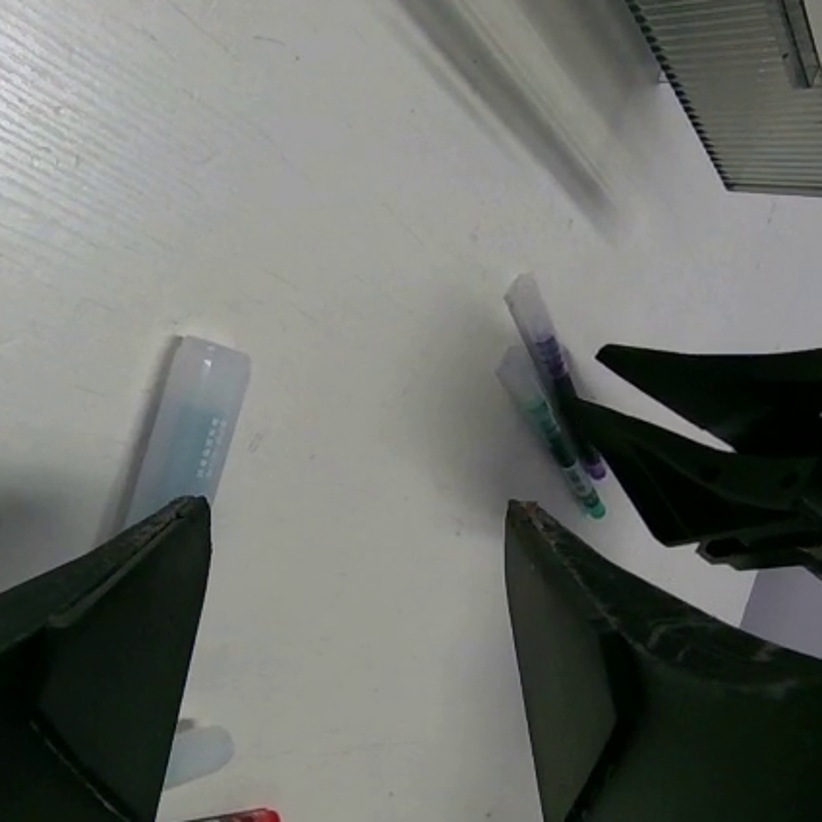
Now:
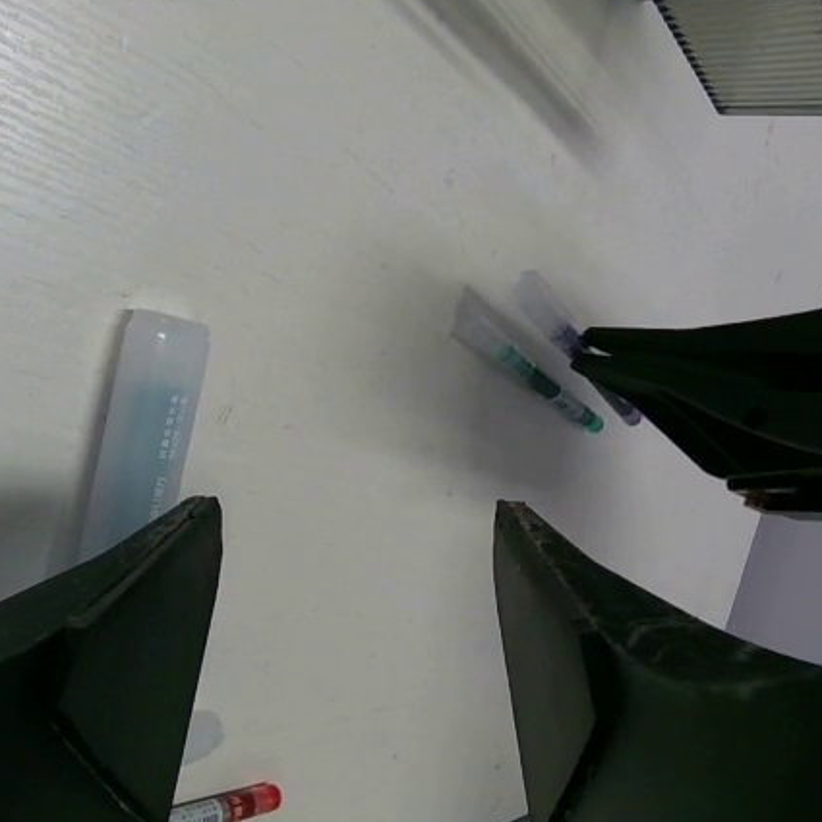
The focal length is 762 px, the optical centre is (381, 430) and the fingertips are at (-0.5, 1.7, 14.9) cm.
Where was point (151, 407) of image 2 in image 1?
[193, 428]
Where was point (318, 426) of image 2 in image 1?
[341, 459]
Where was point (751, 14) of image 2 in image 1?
[759, 102]
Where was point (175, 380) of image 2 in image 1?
[216, 404]
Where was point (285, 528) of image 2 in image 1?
[303, 555]
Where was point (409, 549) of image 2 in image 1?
[419, 585]
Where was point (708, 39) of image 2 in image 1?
[719, 122]
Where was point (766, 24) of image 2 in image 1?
[773, 111]
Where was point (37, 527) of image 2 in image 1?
[78, 536]
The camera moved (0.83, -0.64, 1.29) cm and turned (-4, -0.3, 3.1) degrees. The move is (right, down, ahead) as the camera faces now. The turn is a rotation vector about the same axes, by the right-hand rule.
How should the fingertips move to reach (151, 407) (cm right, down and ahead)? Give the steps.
Match in image 1: (193, 428)
Lens distortion: small
With the camera's turn undone = (193, 428) rotated by (4, 0.3, -3.1) degrees = (196, 385)
Disparity in x = 196 − 151 = 45 px
Pixels from centre = 196 − 381 = -185 px
Depth = (focal length × move right − pixels from centre × move ahead) ÷ disparity = (762 × 0.83 − (-185) × 1.29) ÷ 45 = (632.46 − (-238.65)) ÷ 45 = 871.11 ÷ 45 = 19.4 cm
Right of the camera = (x − centre x) × depth ÷ focal length = (151 − 381) × 19.4 ÷ 762 = -5.9 cm
Down from the camera = (y − centre y) × depth ÷ focal length = (407 − 430) × 19.4 ÷ 762 = -0.6 cm
Offset = (right, down, depth) − fingertips = (-5.9, -0.6, 19.4) − (-0.5, 1.7, 14.9) = (-5.4, -2.3, 4.5) cm
Between the fingers? no
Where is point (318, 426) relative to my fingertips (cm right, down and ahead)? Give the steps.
Match in image 1: (341, 459)
Lens distortion: small
With the camera's turn undone = (341, 459) rotated by (4, 0.3, -3.1) degrees = (345, 408)
Disparity in x = 345 − 318 = 27 px
Pixels from centre = 345 − 381 = -36 px
Depth = (focal length × move right − pixels from centre × move ahead) ÷ disparity = (762 × 0.83 − (-36) × 1.29) ÷ 27 = (632.46 − (-46.44)) ÷ 27 = 678.9 ÷ 27 = 25.1 cm
Right of the camera = (x − centre x) × depth ÷ focal length = (318 − 381) × 25.1 ÷ 762 = -2.1 cm
Down from the camera = (y − centre y) × depth ÷ focal length = (426 − 430) × 25.1 ÷ 762 = -0.1 cm
Offset = (right, down, depth) − fingertips = (-2.1, -0.1, 25.1) − (-0.5, 1.7, 14.9) = (-1.6, -1.8, 10.2) cm
Between the fingers? no
